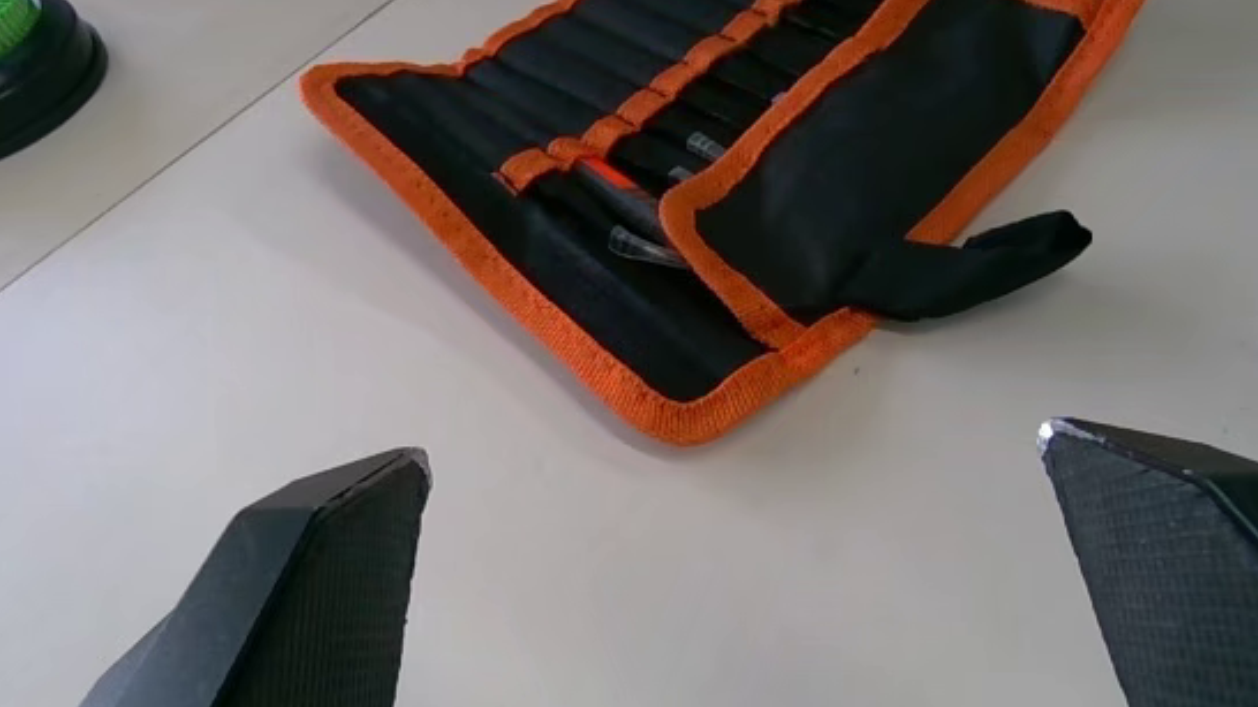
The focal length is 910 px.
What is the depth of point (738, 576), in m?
0.18
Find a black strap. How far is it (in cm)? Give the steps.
Position in the image: (908, 279)
Endpoints: (841, 295), (1085, 247)
Span in pixels = sqrt((1085 - 841)^2 + (295 - 247)^2) = 249 px
True span: about 5.6 cm
Depth = focal length * true span / span in pixels = 910 * 5.6 / 249 = 20.5 cm
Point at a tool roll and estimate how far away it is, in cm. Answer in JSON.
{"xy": [720, 160], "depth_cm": 23.9}
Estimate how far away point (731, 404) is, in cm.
19.8
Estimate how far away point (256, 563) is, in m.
0.07
